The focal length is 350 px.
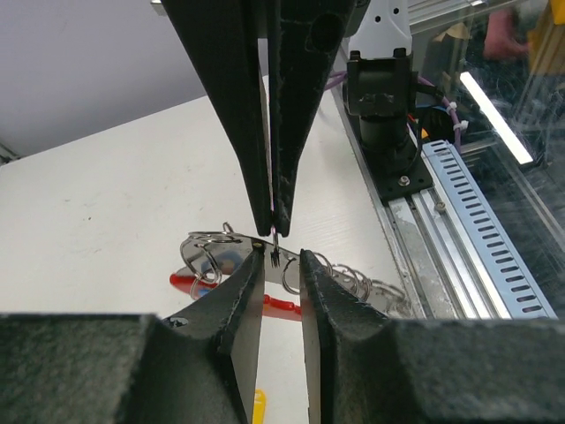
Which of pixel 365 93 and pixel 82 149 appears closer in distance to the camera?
pixel 365 93

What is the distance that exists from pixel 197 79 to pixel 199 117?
109 millimetres

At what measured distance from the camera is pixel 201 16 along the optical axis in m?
0.079

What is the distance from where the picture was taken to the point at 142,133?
65.7 centimetres

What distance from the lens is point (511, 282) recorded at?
360mm

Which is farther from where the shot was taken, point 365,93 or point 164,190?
point 164,190

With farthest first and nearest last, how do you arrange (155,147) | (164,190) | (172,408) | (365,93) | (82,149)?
1. (82,149)
2. (155,147)
3. (164,190)
4. (365,93)
5. (172,408)

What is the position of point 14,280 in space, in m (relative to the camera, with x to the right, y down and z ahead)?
(-0.425, 0.103, 0.542)

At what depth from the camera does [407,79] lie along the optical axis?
14.43 inches

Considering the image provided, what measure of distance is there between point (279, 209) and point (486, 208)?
0.374 m

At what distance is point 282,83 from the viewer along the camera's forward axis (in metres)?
0.091

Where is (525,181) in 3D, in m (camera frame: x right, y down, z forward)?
(0.293, -0.041, 0.413)

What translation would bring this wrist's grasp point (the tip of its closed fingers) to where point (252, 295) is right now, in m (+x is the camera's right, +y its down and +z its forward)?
(-0.009, 0.006, -0.046)

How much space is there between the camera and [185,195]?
542 mm

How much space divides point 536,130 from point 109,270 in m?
0.617

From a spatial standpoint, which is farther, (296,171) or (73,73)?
(73,73)

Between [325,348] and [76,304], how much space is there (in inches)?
20.71

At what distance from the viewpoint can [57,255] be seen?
0.546 meters

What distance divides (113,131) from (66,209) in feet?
0.611

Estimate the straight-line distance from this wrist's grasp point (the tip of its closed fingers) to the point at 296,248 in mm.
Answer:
295

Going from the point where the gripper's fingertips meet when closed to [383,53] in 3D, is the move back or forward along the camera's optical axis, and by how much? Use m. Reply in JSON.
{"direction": "forward", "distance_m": 0.213}

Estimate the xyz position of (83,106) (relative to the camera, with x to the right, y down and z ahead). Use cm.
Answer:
(-41.6, -22.7, 71.4)

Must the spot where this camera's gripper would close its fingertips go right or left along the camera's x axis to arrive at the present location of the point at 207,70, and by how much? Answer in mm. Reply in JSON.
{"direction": "left", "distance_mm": 20}

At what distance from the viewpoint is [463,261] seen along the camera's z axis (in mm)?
384

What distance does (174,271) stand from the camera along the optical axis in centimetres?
47.3

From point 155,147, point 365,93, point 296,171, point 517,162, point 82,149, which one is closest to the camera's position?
point 296,171

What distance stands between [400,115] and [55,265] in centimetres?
55.0
